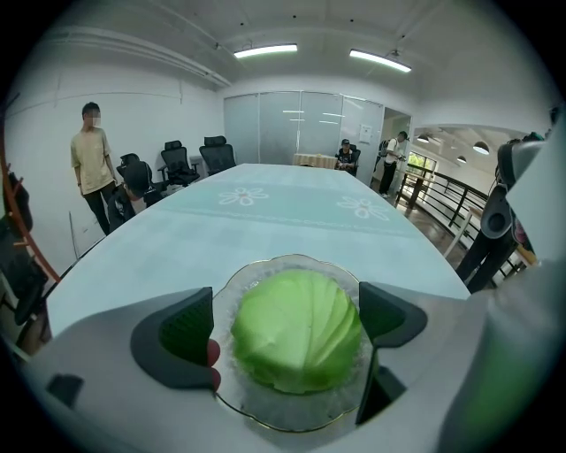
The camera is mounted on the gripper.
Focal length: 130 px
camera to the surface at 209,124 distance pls about 2.66 m
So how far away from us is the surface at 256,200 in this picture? about 0.37 m
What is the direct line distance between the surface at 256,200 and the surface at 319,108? about 3.72 m
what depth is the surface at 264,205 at about 0.34 m
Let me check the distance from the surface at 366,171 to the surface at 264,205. about 3.96 m
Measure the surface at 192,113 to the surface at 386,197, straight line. about 5.07 m
